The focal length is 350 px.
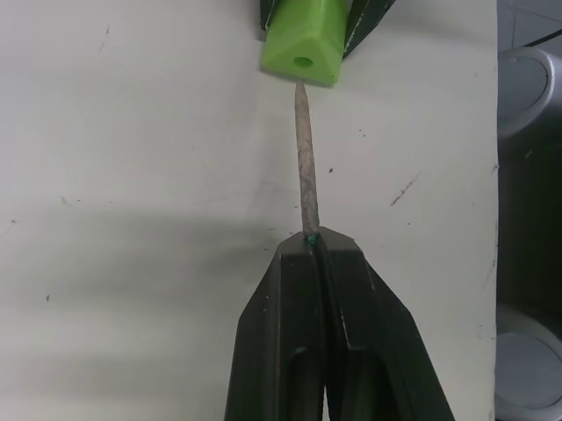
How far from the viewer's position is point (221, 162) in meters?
0.135

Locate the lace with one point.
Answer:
(305, 154)

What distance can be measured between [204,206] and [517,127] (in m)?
0.311

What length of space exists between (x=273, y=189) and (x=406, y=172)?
5.7 cm

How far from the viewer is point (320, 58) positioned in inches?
5.08

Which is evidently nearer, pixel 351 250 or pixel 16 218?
pixel 351 250

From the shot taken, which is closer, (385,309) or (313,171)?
(385,309)

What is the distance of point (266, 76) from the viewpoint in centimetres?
14.3

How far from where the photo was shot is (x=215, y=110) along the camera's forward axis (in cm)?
13.8

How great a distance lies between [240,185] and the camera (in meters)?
0.135

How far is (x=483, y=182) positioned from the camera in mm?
150

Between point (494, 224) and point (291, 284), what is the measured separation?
0.121 meters

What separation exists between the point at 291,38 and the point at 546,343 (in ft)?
1.008

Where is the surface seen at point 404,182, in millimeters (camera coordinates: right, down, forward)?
(52, -11, 144)

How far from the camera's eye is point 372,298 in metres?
0.064

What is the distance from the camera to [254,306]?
7.1 centimetres

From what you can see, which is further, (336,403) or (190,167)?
(190,167)

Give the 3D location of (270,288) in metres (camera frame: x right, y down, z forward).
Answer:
(-0.002, 0.016, 0.071)
